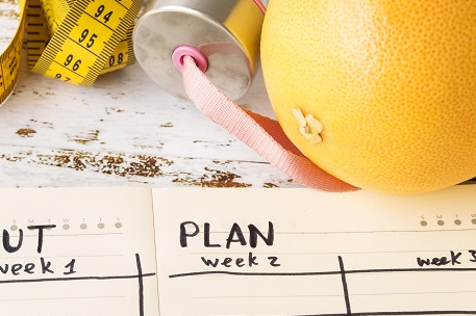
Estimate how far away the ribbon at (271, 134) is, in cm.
50.4
